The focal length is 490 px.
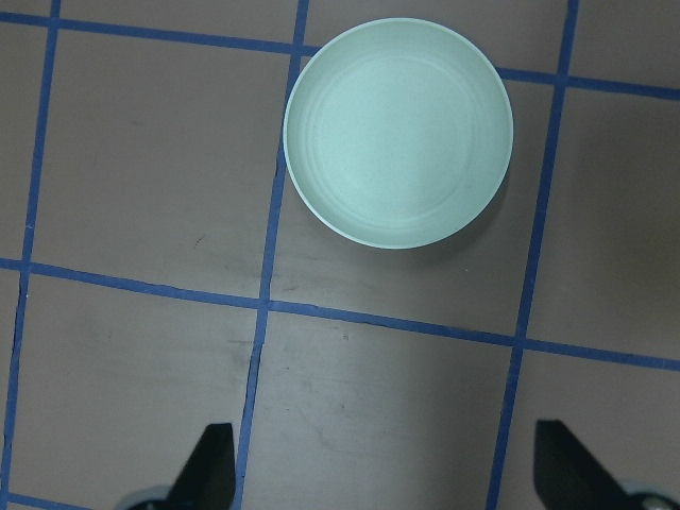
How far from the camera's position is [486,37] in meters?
0.445

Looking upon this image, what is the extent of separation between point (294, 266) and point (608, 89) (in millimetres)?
326

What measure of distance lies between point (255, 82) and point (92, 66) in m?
0.162

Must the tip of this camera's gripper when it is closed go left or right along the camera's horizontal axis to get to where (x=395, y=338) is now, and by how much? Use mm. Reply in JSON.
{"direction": "right", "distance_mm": 37}

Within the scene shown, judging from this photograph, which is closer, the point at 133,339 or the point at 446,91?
the point at 446,91

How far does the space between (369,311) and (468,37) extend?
0.267 metres

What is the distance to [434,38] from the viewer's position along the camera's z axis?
17.04 inches

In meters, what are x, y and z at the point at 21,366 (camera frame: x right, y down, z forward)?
(-0.328, 0.114, 0.497)

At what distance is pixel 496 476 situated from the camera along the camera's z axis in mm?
464

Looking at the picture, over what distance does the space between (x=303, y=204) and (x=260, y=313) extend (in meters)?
0.113

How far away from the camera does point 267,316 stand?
474 millimetres

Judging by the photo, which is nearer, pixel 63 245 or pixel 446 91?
pixel 446 91

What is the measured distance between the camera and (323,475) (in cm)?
47.7

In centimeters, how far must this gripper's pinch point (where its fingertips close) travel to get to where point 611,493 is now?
7.0

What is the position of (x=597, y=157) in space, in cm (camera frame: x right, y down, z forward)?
(22.8, -8.7, 44.2)

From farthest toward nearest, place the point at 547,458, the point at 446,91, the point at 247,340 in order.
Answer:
the point at 247,340, the point at 446,91, the point at 547,458

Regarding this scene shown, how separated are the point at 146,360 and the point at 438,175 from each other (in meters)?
0.335

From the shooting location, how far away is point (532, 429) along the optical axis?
45.9 cm

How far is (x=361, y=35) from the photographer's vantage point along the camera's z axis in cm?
43.4

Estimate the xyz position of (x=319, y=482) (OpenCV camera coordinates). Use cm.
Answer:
(-2.5, 22.3, 47.8)

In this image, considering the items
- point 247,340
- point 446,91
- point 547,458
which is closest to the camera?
point 547,458

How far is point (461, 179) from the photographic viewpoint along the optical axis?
0.449 meters

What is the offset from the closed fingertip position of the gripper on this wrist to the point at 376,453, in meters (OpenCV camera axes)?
(0.019, 0.133, 0.311)

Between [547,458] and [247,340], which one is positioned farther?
[247,340]

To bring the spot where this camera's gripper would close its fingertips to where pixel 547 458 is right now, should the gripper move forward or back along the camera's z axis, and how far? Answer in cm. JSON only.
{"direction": "back", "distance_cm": 2.2}

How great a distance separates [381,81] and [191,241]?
0.772 feet

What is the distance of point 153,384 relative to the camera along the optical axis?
0.486m
